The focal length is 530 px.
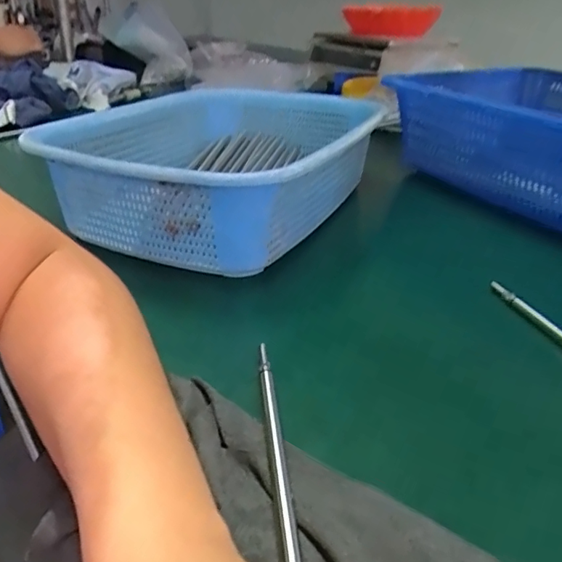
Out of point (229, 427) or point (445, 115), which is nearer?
point (229, 427)

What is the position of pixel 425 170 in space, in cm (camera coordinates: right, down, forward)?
(16.8, -12.9, 61.6)

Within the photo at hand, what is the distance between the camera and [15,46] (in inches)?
41.25

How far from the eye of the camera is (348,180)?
0.508m

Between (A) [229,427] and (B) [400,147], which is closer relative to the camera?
(A) [229,427]

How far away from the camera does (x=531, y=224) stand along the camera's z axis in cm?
51.4

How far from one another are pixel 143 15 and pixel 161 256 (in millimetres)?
817

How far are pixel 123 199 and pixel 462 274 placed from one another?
408mm

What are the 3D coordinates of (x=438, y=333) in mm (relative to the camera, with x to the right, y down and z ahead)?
(192, 64, 642)

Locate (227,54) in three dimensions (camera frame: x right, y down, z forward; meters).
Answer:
(-0.105, -0.446, 1.036)

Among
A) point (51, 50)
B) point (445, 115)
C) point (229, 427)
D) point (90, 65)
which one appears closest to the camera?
point (229, 427)

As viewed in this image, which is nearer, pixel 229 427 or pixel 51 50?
pixel 229 427

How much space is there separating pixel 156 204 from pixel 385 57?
0.607 metres

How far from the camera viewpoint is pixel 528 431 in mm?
606

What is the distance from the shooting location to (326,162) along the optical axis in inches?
15.65

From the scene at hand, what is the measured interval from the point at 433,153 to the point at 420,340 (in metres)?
0.230

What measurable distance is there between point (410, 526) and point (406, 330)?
19.01 inches

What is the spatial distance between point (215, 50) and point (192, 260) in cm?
77.7

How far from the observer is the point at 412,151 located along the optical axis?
603 mm

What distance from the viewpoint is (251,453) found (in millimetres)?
241

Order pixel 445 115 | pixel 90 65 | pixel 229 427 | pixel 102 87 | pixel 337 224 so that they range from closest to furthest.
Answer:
1. pixel 229 427
2. pixel 445 115
3. pixel 337 224
4. pixel 102 87
5. pixel 90 65

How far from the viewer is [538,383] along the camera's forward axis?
570mm

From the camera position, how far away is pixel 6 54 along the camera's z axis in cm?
104.0
